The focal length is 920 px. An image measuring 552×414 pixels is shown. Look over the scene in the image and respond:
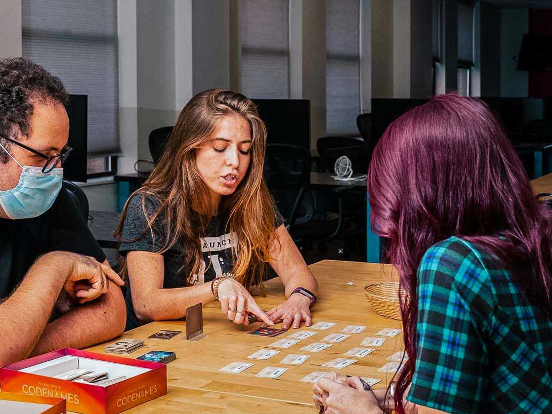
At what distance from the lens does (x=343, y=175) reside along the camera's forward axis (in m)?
6.70

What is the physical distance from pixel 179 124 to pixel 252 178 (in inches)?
10.2

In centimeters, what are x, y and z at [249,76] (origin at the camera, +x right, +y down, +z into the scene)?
(-24, -119, 833)

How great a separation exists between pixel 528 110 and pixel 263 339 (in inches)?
432

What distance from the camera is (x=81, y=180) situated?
5.65 meters

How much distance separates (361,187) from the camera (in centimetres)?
620

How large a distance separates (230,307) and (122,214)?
57cm

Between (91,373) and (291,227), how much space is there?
419 centimetres

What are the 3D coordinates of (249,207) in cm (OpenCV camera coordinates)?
(-7, 0, 266)

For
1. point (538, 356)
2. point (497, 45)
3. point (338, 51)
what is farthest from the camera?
point (497, 45)

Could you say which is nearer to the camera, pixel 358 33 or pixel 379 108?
pixel 379 108

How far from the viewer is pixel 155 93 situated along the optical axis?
23.4 feet

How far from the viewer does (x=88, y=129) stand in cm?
653

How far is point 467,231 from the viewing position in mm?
1303

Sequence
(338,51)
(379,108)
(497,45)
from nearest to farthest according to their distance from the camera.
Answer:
(379,108) < (338,51) < (497,45)

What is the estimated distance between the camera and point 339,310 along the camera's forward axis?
240 centimetres

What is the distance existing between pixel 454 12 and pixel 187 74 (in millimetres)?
6427

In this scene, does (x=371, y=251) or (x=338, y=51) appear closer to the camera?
(x=371, y=251)

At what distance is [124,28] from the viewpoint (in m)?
6.84

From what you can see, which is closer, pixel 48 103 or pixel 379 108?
pixel 48 103

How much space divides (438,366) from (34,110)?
1097mm

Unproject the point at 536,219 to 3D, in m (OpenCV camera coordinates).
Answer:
(0.37, 0.02, 1.29)

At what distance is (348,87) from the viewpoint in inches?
400
